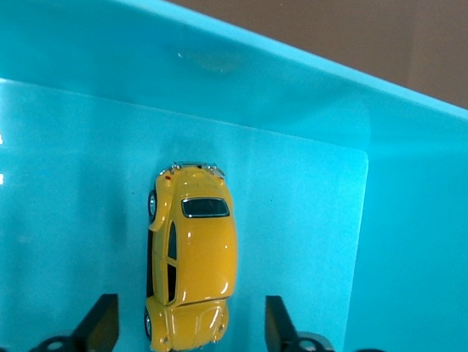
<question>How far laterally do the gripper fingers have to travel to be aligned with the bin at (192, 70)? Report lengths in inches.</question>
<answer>0.1in to the right.</answer>
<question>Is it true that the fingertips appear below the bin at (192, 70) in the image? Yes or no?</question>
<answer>Yes.</answer>
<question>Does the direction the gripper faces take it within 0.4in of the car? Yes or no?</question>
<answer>No.</answer>
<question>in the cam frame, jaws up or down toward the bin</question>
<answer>Up.</answer>
